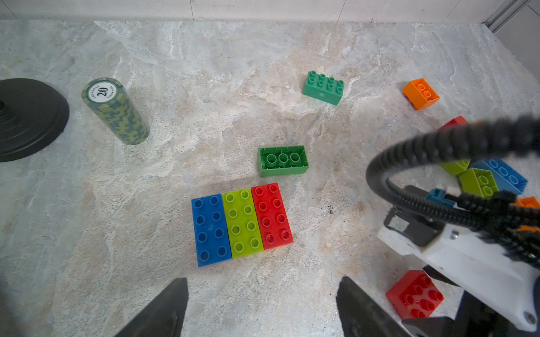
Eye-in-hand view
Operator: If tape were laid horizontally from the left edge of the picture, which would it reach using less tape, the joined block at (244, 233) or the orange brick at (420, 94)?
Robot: the joined block
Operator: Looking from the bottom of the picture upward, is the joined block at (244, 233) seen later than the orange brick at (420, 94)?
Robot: no
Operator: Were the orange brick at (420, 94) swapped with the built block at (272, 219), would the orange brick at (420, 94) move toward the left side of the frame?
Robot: yes
